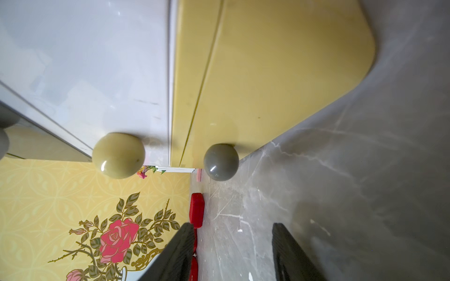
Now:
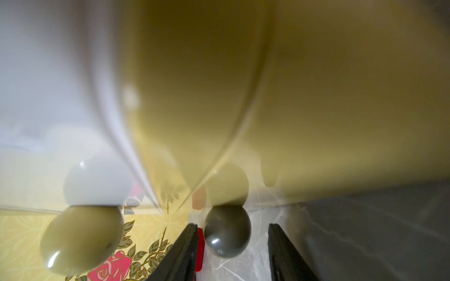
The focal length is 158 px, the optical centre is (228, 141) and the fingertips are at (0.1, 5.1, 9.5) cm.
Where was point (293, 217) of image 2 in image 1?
[270, 154]
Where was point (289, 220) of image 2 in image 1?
[268, 157]
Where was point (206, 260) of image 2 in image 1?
[206, 216]
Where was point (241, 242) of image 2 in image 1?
[231, 169]
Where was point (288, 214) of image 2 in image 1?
[268, 153]
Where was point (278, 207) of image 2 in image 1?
[260, 149]
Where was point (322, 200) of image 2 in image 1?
[289, 134]
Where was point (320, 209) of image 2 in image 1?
[287, 141]
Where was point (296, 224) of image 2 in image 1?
[272, 158]
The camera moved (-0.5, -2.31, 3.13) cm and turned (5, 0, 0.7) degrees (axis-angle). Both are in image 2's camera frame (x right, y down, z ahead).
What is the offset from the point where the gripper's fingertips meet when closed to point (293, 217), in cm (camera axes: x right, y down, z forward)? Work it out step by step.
In image 1: (270, 154)
Lens distortion: small, but non-square pixels can throw off triangulation
Estimated depth ≈ 9.7 cm
Right of the camera ≈ 3.9 cm
Down from the camera ≈ 4.4 cm
Offset = (right, down, depth) − fingertips = (3.9, 4.4, 9.7) − (0.1, 5.1, 9.5) = (3.8, -0.7, 0.2) cm
Between the fingers? maybe
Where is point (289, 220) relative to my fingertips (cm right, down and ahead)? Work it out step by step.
In image 1: (268, 157)
Lens distortion: small
With the camera's turn undone = (268, 157) rotated by (-5, 0, -0.7) degrees = (269, 171)
Shift in y = 171 − 220 = -49 px
Pixels from centre = 171 − 141 = 30 px
Depth = (focal length × move down − pixels from centre × move ahead) ÷ shift = (158 × (-2.31) − 30 × 3.13) ÷ (-49) = (-364.98 − 93.9) ÷ (-49) = -458.88 ÷ (-49) = 9.4 cm
Right of the camera ≈ 3.6 cm
Down from the camera ≈ 4.4 cm
Offset = (right, down, depth) − fingertips = (3.6, 4.4, 9.4) − (0.1, 5.1, 9.5) = (3.5, -0.7, -0.1) cm
Between the fingers? maybe
